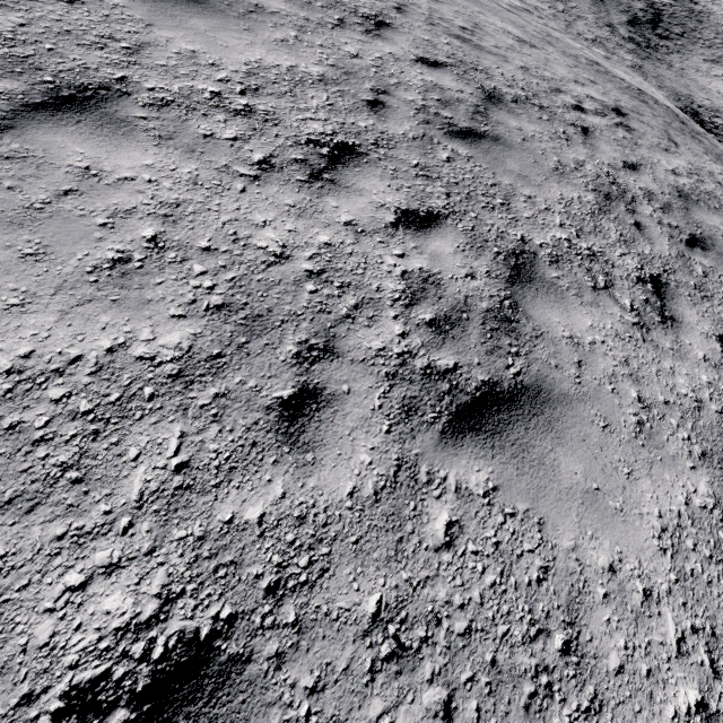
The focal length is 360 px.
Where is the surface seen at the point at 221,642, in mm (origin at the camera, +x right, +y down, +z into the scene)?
(-586, 1180, 1520)

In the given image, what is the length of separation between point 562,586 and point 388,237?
9.22ft

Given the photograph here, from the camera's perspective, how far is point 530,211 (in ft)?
14.3

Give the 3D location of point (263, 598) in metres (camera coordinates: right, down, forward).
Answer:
(-0.44, 1.07, 1.64)

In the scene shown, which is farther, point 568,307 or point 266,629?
point 568,307

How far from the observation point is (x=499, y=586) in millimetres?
2010

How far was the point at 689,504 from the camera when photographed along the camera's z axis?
2.79 metres

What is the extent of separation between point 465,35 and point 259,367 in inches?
354

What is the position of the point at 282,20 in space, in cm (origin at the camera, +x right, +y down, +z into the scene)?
(-105, -454, 482)

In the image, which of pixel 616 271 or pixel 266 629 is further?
pixel 616 271

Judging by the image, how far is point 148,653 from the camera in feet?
4.70

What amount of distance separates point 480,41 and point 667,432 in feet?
28.4

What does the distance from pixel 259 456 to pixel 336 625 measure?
34.3 inches

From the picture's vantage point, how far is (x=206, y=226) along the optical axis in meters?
2.61

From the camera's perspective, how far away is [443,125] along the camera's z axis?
4754mm

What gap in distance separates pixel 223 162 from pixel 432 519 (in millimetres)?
3155

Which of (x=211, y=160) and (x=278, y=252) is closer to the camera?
(x=278, y=252)

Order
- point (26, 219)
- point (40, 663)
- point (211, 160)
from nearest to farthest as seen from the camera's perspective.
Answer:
point (40, 663) < point (26, 219) < point (211, 160)

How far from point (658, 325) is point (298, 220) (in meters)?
3.99

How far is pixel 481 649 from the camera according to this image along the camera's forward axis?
1.83m

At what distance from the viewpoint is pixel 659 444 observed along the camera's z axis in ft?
9.91

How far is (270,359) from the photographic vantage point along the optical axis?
2.24 m

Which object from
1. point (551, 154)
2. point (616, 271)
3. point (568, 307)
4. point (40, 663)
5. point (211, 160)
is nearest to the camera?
point (40, 663)
